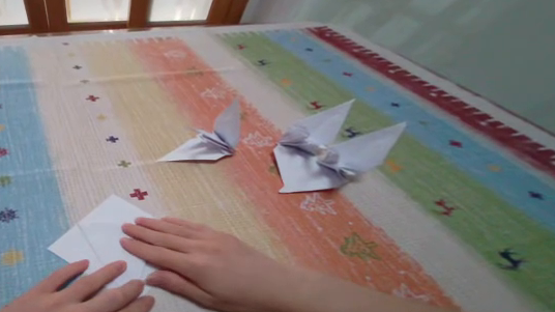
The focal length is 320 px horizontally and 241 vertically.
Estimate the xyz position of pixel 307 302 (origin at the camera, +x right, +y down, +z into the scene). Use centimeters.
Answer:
(2.2, 15.3, 28.2)

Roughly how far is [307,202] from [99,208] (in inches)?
9.55

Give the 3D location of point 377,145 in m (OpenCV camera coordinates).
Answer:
(0.099, -0.013, 0.458)

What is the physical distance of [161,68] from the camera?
56.3cm

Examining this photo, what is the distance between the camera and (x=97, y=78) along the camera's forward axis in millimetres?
480

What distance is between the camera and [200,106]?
0.510 metres

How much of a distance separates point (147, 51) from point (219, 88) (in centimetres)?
18.2

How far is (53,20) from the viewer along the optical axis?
1.596m

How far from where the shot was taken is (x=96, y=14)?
1.733m

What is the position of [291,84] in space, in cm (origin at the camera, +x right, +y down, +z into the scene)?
(1.6, -16.5, 65.6)

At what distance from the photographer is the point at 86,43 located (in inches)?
22.25

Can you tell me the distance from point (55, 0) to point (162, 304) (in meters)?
2.142

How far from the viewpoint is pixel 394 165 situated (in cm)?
54.9

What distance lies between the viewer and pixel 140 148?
39.3 centimetres

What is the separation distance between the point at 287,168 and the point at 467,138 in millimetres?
330

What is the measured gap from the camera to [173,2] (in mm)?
1972
